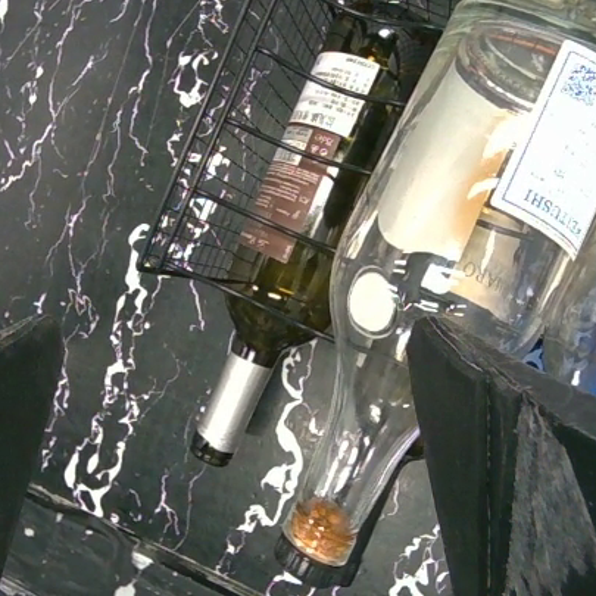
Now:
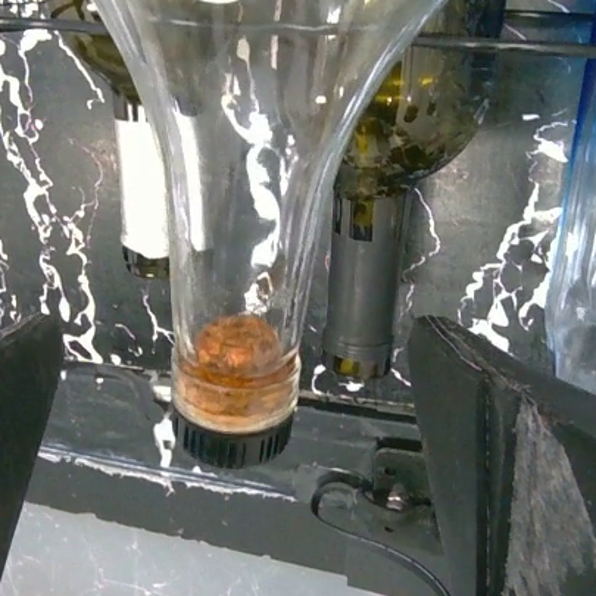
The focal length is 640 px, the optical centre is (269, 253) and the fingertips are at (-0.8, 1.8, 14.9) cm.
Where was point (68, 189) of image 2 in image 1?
[145, 376]
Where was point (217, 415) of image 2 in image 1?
[310, 549]
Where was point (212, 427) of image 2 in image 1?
[308, 556]
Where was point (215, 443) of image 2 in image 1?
[308, 565]
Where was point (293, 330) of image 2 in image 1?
[358, 518]
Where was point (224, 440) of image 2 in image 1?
[313, 565]
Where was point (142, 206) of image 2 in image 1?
[222, 410]
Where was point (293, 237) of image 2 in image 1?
[378, 469]
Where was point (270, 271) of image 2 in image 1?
[362, 482]
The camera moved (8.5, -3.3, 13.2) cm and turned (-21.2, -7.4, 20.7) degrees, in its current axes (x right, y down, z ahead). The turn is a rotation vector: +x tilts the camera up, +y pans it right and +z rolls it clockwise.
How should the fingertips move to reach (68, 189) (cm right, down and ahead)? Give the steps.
In image 1: (145, 376)
Lens distortion: small
With the camera's turn undone = (145, 376) rotated by (21.2, 7.4, -20.7) degrees = (237, 162)
Disparity in x = 237 - 68 = 169 px
Pixels from centre = 237 - 269 = -32 px
Depth = (focal length * move right - pixels from centre * move ahead) / disparity = (640 * 8.5 - (-32) * 13.2) / 169 = (5440 - (-422.4)) / 169 = 5862.4 / 169 = 34.7 cm
Right of the camera = (x - centre x) * depth / focal length = (68 - 269) * 34.7 / 640 = -10.9 cm
Down from the camera = (y - centre y) * depth / focal length = (189 - 253) * 34.7 / 640 = -3.5 cm
From the fingertips = (right, down, depth) - fingertips = (-10.9, -3.5, 34.7) - (-0.8, 1.8, 14.9) = (-10.1, -5.3, 19.8) cm
Between the fingers? no
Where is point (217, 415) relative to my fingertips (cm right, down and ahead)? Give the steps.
In image 1: (310, 549)
Lens distortion: small
With the camera's turn undone = (310, 549) rotated by (21.2, 7.4, -20.7) degrees = (442, 257)
Disparity in x = 442 - 217 = 225 px
Pixels from centre = 442 - 269 = 173 px
Depth = (focal length * move right - pixels from centre * move ahead) / disparity = (640 * 8.5 - 173 * 13.2) / 225 = (5440 - 2283.6) / 225 = 3156.4 / 225 = 14.0 cm
Right of the camera = (x - centre x) * depth / focal length = (217 - 269) * 14.0 / 640 = -1.1 cm
Down from the camera = (y - centre y) * depth / focal length = (415 - 253) * 14.0 / 640 = 3.5 cm
From the fingertips = (right, down, depth) - fingertips = (-1.1, 3.5, 14.0) - (-0.8, 1.8, 14.9) = (-0.3, 1.7, -0.9) cm
Between the fingers? yes
